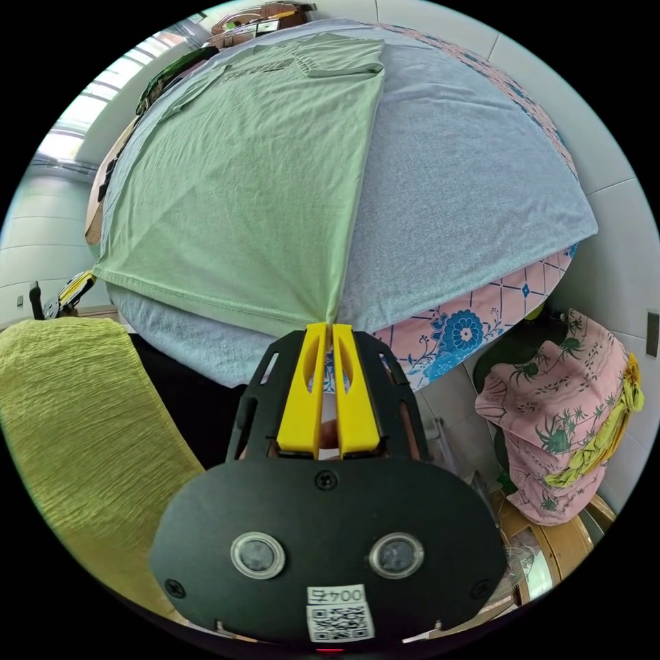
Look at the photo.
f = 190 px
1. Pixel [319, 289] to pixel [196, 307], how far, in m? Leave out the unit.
0.175
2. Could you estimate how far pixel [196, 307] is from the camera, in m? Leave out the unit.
0.226
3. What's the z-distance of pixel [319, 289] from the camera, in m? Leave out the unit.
0.207
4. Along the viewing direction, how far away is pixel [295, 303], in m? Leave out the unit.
0.215
